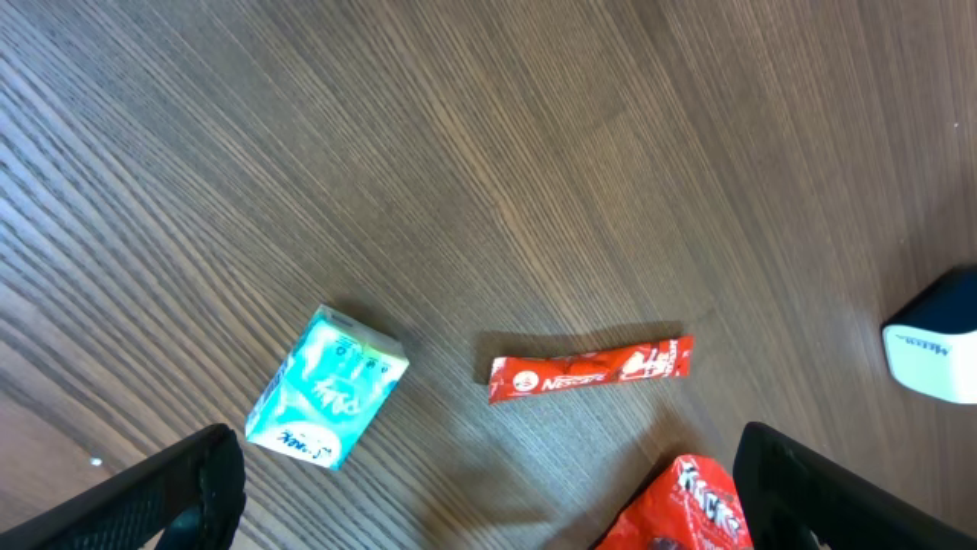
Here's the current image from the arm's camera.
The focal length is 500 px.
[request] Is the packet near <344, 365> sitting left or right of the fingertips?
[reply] left
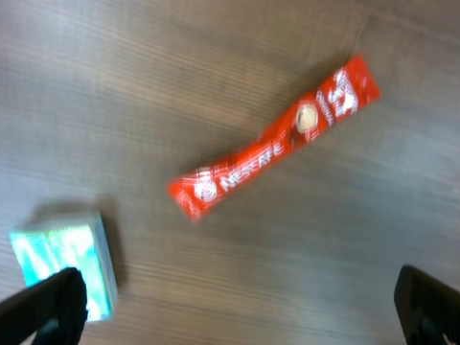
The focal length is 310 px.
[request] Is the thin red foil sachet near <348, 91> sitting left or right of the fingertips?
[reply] right
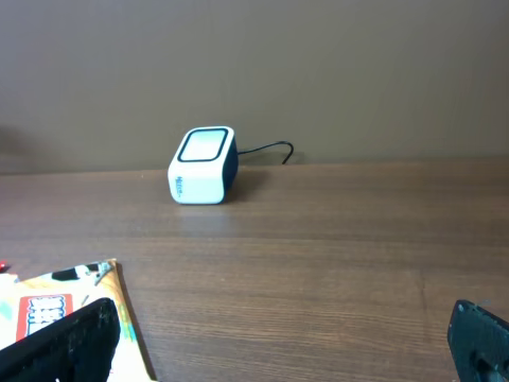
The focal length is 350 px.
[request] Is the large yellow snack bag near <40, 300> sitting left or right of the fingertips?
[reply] left
